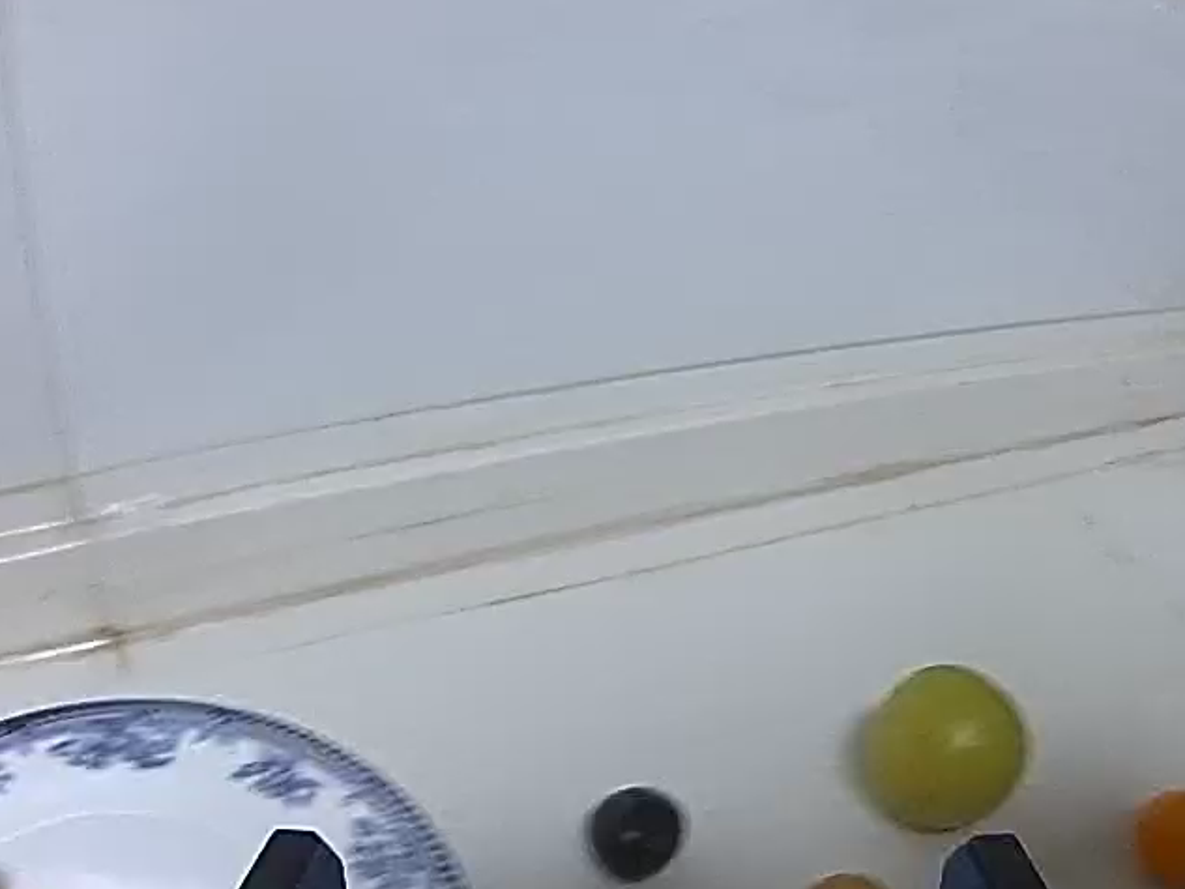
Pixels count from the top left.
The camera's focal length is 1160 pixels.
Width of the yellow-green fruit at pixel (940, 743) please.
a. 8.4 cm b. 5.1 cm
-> b
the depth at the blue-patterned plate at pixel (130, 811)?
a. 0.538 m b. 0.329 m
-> b
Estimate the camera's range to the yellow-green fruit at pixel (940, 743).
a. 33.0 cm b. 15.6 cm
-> a
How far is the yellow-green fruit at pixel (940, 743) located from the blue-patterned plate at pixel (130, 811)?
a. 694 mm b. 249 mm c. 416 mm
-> b
